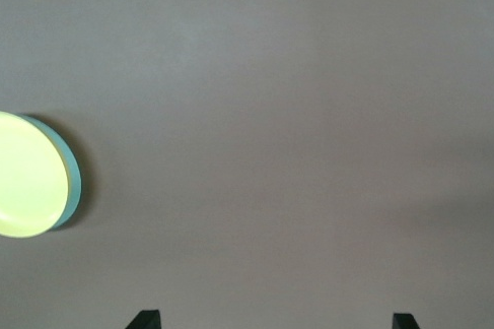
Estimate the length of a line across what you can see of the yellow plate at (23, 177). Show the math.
Actual size ≈ 18.0 cm
Edge pixels: (24, 119), (24, 237)
Apparent size = 237 - 119 = 118 px
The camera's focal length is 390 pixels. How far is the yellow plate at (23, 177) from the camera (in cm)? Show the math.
Depth = focal length * actual size / apparent size = 390 * 18.0 / 118 = 59.5 cm
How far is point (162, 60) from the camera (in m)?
0.537
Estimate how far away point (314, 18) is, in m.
0.504
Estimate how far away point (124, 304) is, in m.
0.641
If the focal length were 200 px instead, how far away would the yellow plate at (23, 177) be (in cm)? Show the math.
Depth = focal length * actual size / apparent size = 200 * 18.0 / 118 = 30.5 cm
